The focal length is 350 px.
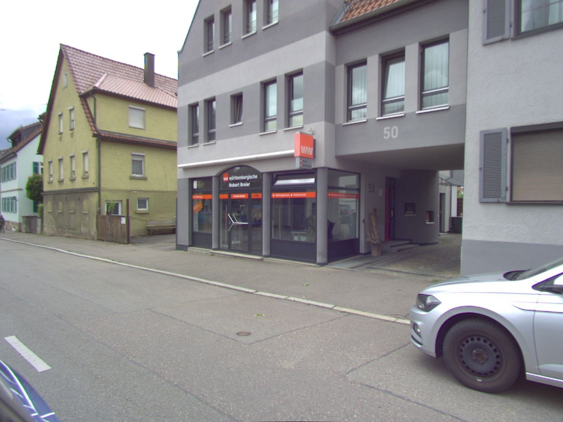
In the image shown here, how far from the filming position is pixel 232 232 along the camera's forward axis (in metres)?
15.8

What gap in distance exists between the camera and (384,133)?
9.12m

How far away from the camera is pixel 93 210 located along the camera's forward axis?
20.5m

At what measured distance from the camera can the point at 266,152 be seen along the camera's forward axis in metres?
11.2

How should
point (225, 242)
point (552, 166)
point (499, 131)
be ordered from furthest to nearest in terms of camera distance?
point (225, 242) → point (499, 131) → point (552, 166)

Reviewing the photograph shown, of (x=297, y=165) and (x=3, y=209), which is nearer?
(x=297, y=165)

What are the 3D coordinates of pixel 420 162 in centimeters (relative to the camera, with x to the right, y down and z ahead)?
(458, -154, 1133)

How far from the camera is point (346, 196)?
35.7ft

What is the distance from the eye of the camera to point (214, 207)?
13164 millimetres

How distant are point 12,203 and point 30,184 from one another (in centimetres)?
496

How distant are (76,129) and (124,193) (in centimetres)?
515

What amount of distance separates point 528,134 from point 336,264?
556 cm

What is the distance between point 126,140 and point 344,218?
1461 cm

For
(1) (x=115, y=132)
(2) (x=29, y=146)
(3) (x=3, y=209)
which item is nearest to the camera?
(1) (x=115, y=132)

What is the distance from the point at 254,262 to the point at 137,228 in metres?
13.5

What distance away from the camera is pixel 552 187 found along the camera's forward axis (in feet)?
20.4

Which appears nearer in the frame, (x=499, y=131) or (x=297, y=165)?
(x=499, y=131)

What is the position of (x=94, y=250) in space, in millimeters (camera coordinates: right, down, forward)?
(-8488, 1756, 16418)

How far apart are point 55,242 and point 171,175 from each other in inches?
298

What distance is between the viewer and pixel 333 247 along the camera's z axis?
34.3 feet

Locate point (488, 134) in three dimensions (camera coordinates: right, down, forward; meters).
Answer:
(4.10, -1.48, 6.77)

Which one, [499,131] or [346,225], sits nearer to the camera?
[499,131]

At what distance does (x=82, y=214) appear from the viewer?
21667mm
